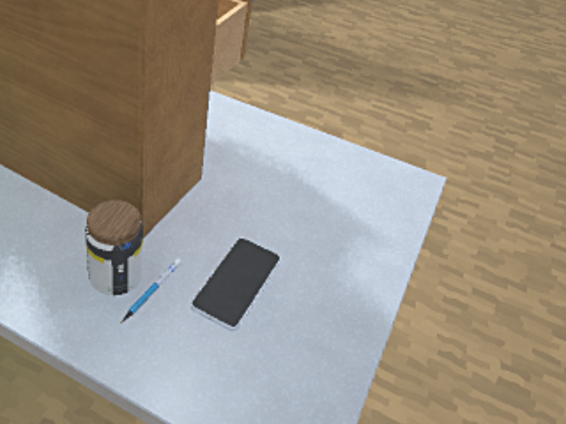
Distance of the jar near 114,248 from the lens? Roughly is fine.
Around 759 mm.
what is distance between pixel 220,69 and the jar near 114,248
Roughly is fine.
Around 340 mm.
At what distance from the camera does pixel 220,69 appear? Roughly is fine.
Around 942 mm.
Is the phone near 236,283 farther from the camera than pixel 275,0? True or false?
False.
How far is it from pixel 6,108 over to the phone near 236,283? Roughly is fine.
Around 418 mm.
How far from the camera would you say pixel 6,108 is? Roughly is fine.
Around 863 mm.
